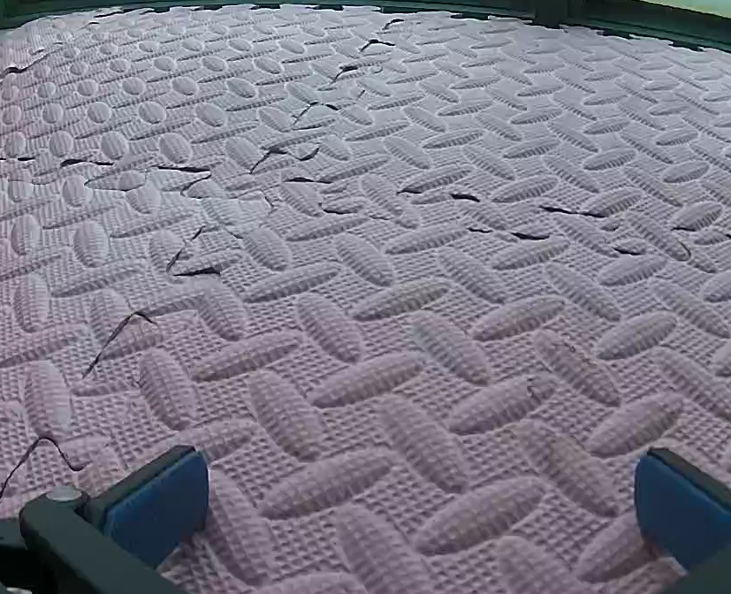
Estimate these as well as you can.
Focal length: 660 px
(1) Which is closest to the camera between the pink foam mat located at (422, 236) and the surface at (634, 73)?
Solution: The pink foam mat located at (422, 236)
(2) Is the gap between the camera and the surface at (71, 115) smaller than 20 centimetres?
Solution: No
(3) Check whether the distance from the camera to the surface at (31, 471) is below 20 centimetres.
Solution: Yes
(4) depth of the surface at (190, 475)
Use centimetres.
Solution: 13.3 centimetres
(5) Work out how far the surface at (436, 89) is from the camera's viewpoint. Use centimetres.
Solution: 35.2 centimetres
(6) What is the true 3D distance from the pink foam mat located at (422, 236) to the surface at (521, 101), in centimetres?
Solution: 14.1 centimetres
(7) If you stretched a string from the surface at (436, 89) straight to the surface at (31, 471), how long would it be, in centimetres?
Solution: 28.3 centimetres
